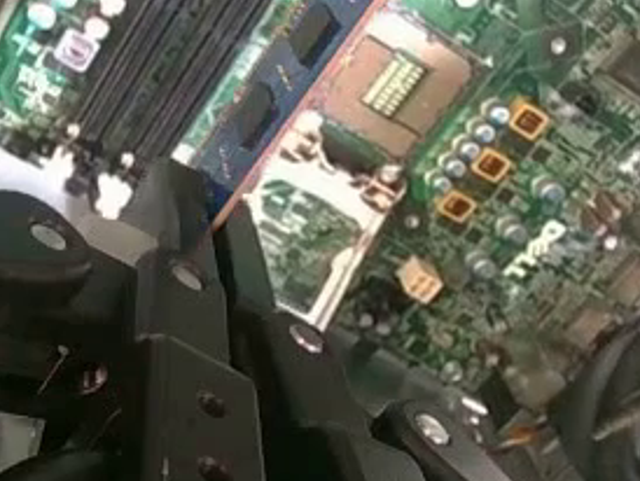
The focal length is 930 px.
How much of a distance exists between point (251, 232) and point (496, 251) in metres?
0.215

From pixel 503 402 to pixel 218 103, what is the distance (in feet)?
0.519

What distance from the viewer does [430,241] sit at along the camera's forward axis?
1.126 ft

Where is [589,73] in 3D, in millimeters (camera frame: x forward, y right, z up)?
(321, 86, 55)

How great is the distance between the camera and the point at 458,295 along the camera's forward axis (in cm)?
35.6

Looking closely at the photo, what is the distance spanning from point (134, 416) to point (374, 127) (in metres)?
0.237

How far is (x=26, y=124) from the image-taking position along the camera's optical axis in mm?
297

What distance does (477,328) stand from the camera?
1.197 ft

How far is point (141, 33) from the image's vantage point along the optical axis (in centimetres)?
28.2

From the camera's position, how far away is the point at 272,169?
310mm

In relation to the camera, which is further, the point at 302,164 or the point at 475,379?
the point at 475,379

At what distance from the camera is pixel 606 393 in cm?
30.8

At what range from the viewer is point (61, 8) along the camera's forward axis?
0.277 metres

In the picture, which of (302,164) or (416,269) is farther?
(416,269)

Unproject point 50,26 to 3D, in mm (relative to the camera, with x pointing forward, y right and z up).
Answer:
(274, -82, 66)

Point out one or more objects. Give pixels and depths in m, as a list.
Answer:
- ram [332, 17]: 0.147 m

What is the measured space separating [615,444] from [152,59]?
0.184 meters

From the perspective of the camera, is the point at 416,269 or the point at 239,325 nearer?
the point at 239,325
